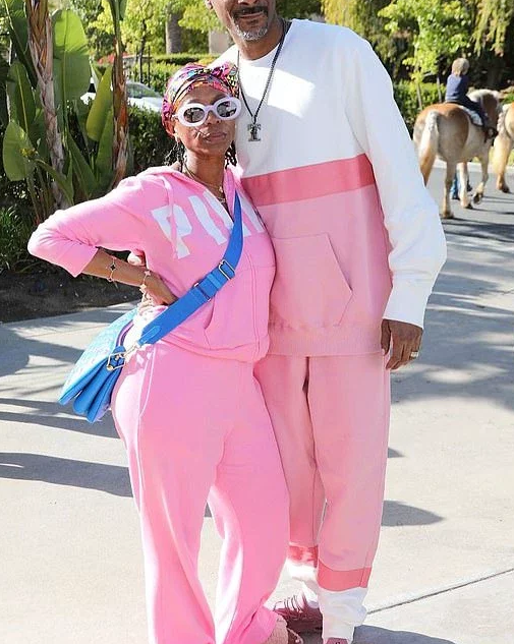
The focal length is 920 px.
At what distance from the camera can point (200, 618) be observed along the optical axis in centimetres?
270

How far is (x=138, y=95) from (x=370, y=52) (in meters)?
19.0

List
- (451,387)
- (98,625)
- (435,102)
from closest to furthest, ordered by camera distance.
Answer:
(98,625)
(451,387)
(435,102)

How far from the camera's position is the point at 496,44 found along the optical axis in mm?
24268

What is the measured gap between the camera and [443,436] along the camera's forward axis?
4.90 metres

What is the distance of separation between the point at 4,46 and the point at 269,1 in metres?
6.63

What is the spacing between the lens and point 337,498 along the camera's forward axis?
2769mm

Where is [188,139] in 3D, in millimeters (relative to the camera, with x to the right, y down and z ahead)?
(-196, -522, 2633)

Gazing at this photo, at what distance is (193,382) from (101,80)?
6.32 m

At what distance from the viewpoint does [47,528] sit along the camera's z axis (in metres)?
3.90

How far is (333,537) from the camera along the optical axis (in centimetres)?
279

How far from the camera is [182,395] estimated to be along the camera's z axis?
2548mm

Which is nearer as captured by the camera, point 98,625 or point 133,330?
point 133,330

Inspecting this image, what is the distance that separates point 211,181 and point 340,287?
0.49 metres

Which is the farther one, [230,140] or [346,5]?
[346,5]

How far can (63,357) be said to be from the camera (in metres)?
6.36

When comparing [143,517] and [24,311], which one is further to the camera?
[24,311]

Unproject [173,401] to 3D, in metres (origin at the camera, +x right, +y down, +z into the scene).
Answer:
(-0.23, 0.22, 2.54)

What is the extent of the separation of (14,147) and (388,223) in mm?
5820

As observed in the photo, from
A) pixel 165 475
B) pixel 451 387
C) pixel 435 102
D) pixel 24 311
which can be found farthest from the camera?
pixel 435 102

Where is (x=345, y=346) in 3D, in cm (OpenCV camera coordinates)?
(26, 7, 271)

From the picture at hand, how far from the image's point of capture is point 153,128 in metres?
9.47

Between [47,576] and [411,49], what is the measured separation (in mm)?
28531
